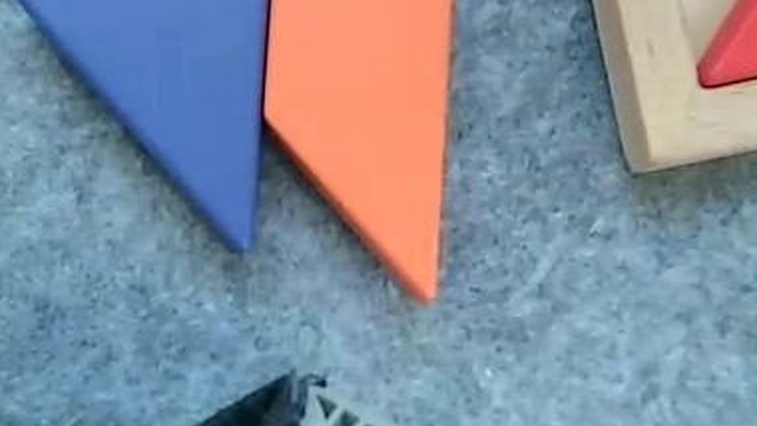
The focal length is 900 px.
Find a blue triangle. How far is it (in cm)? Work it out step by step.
Location: (152, 4)
Edges: (23, 5), (268, 21)
Apparent size = √((268 − 23)² + (21 − 5)²) = 246 px
Physical size ≈ 3.2 cm
Distance = focal length × physical size / apparent size = 900 × 3.2 / 246 = 11.7 cm
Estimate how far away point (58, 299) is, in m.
0.13
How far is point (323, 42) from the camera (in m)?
0.12
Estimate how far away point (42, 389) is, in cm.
12.6
